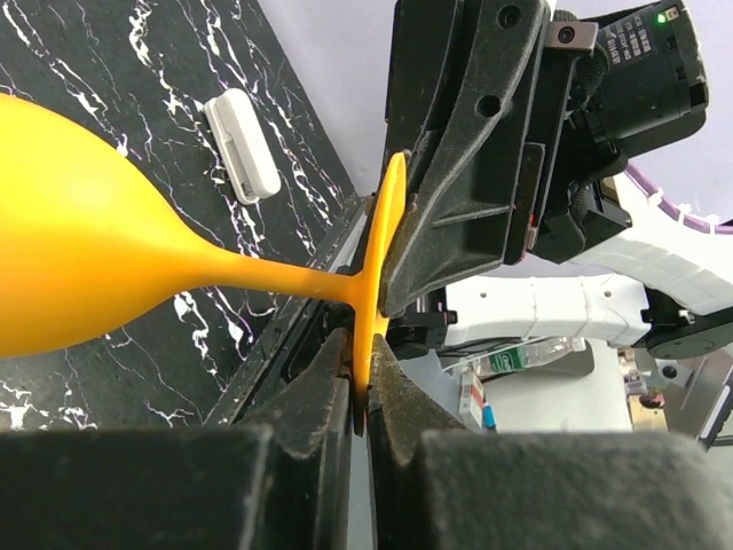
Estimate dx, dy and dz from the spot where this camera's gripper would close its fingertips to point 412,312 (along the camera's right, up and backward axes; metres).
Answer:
(0.048, -0.017, -0.333)

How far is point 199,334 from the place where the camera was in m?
0.407

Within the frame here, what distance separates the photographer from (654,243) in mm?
354

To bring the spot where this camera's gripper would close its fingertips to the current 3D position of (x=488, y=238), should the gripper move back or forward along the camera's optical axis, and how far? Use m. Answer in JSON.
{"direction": "forward", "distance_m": 0.055}

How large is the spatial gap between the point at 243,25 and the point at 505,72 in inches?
19.48

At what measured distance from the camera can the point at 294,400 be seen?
89mm

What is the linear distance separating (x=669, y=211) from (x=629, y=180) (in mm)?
56

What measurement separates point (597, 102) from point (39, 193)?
238 millimetres

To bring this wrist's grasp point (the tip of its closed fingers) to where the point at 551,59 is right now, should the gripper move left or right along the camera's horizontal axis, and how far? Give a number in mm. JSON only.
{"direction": "right", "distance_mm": 75}

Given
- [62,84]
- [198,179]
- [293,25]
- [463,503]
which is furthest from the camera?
[293,25]

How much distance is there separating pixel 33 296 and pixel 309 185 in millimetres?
505

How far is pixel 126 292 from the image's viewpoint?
0.455 feet

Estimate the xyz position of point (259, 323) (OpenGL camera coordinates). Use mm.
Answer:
(-102, -47, -474)

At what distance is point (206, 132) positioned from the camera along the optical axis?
471mm

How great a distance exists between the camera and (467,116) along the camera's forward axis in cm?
17.2

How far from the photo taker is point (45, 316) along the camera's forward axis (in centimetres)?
13.1

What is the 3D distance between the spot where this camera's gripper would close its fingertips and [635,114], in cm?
19.0

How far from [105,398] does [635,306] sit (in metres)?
0.458

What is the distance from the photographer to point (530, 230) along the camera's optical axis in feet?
0.682

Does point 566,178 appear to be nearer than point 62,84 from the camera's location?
Yes

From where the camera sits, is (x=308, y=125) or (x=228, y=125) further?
(x=308, y=125)

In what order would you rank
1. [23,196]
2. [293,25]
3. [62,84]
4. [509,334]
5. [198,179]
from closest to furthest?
[23,196] → [62,84] → [198,179] → [509,334] → [293,25]

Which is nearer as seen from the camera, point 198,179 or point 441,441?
point 441,441

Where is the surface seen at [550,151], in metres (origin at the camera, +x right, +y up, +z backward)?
(0.075, 0.050, -0.201)

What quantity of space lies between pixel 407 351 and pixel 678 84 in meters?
0.327

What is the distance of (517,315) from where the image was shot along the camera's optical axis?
481mm

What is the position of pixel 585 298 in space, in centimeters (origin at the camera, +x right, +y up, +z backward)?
(21.5, -2.3, -48.2)
